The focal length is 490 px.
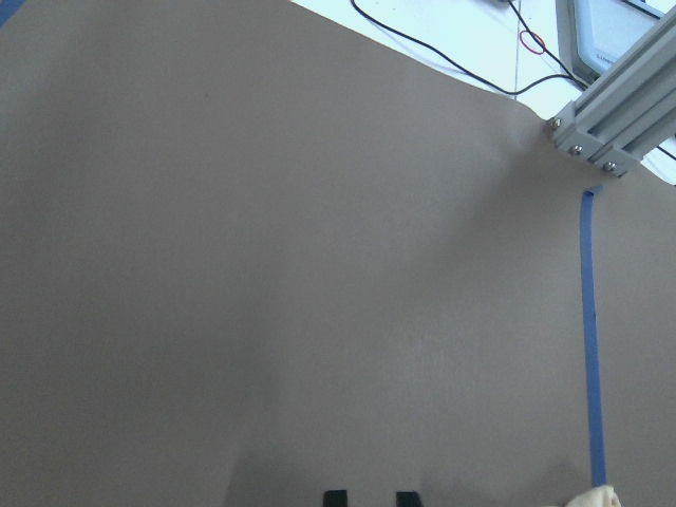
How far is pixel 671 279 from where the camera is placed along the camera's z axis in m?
0.366

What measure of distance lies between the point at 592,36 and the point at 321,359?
64.6 cm

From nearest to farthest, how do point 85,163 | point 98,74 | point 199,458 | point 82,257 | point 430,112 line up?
point 199,458 < point 82,257 < point 85,163 < point 98,74 < point 430,112

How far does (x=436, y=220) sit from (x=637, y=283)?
16.2 centimetres

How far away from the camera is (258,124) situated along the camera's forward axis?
11.91 inches

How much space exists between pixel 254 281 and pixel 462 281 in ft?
0.420

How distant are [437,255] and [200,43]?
0.667 ft

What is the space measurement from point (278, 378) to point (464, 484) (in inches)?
4.22

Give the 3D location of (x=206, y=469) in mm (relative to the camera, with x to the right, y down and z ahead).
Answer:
(-56, 92, 210)

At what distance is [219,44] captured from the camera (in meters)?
0.321

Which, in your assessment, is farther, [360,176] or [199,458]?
[360,176]

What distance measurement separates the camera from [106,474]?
0.648 ft

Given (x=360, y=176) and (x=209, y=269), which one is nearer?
(x=209, y=269)

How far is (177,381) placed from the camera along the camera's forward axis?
222 millimetres

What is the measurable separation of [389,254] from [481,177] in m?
0.105

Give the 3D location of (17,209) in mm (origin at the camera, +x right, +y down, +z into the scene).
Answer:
(-152, -22, 232)

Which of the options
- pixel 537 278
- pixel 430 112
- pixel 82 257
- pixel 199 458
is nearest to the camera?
pixel 199 458

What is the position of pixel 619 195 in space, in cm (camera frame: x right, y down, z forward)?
(22.4, -4.8, 38.9)

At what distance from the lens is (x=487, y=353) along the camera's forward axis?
28.4 cm

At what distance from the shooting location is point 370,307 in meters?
0.271

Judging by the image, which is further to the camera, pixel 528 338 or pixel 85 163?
pixel 528 338

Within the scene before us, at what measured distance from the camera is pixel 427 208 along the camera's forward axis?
31.7cm

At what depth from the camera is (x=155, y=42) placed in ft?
0.998
